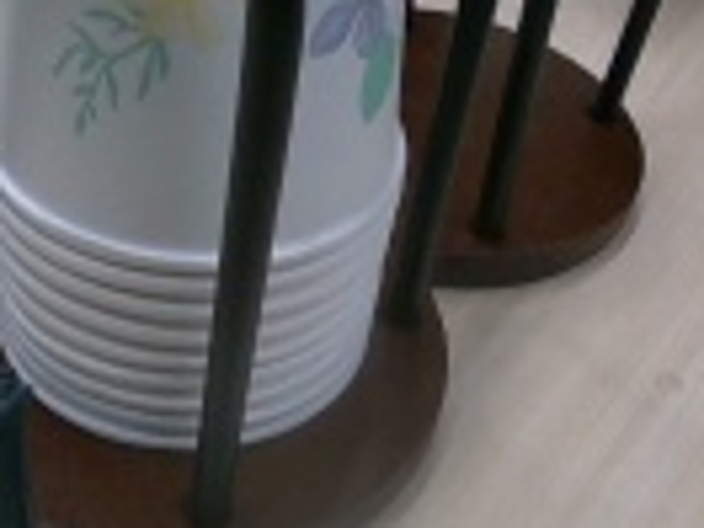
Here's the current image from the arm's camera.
How far off is point (189,34) from whoever took this picture? Reply in plain English. Answer: That's 15.6cm.
Compare the depth of point (232,424) and point (653,397); which is closer to the camera? Reply in plain English. Answer: Point (232,424) is the nearer one.
At what distance from the camera does point (34,466) appear? Reply in plain English. Answer: Depth: 19.8cm.
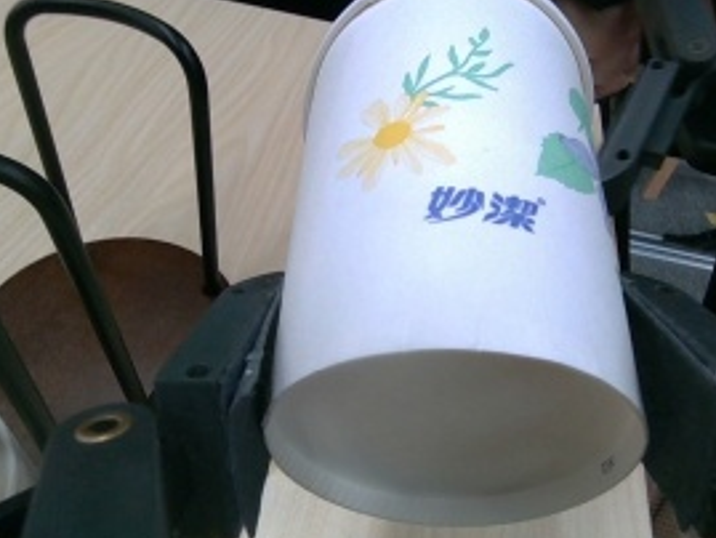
How far off is point (246,265) from whoever took this picture? Reply in plain English. Answer: That's 29.6cm.
Compare the depth of point (515,438) and point (648,536); which is closer to the camera? Reply in plain English. Answer: Point (515,438) is the nearer one.
At what distance from the camera does point (360,131) appear? Reply in plain English. Answer: Depth: 8.2cm.
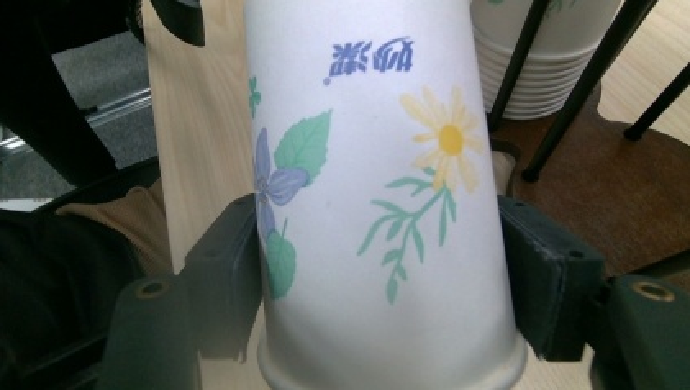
How far off is point (249,153) from whoever took this picture? Reply in plain English. Answer: That's 23.6cm.
Compare the depth of point (77,82) and point (281,366); which is closer to the camera? Reply in plain English. Answer: Point (281,366) is the nearer one.
At what distance from the camera does point (499,36) appear? Reply in plain English. Answer: Depth: 17.5cm.
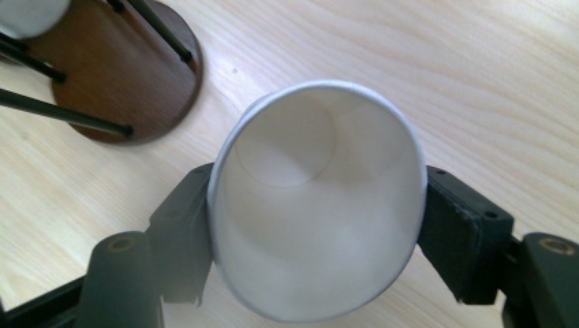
How far off is point (55,111) from whoever took this picture? Reply in plain English. Answer: That's 13.8cm.
Compare the depth of point (434,183) and point (327,60); which is closer to the camera? Reply in plain English. Answer: Point (434,183) is the nearer one.
At what distance from the camera does point (333,187) appear? Reply in plain English. Answer: Depth: 14.4cm.
